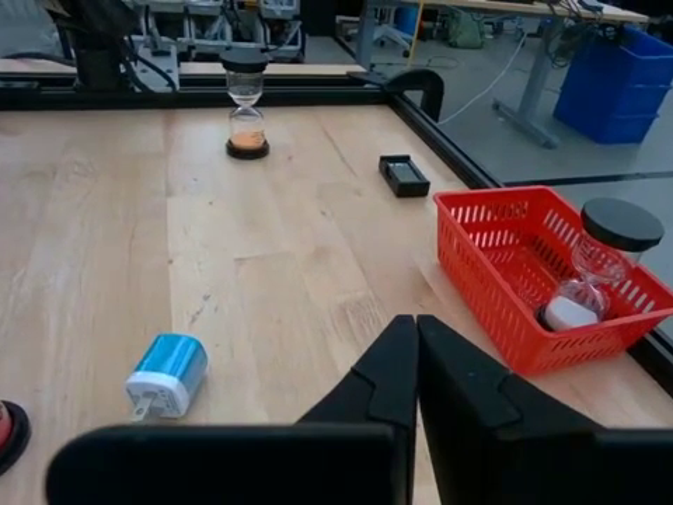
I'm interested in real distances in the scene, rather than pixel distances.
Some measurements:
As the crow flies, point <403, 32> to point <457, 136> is 127.4 centimeters.
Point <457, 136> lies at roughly 264.7 centimeters from the camera.
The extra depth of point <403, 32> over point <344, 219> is 300.9 centimeters.
